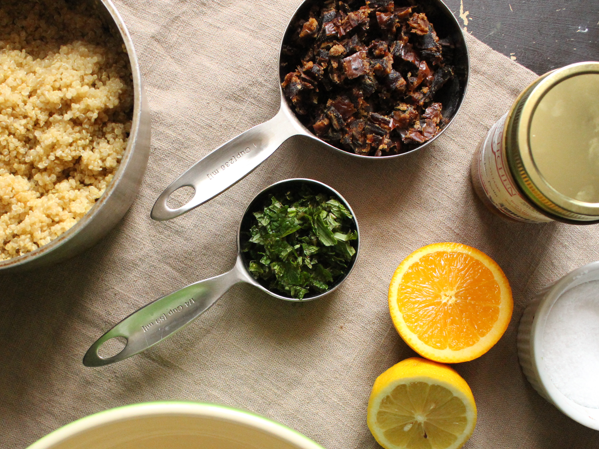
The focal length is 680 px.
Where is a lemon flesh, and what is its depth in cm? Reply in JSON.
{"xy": [421, 410], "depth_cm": 36.1}
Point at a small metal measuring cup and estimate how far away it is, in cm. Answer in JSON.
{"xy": [200, 292], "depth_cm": 36.1}
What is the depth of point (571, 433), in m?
0.382
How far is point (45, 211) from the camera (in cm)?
31.8
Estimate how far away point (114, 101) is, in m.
0.328
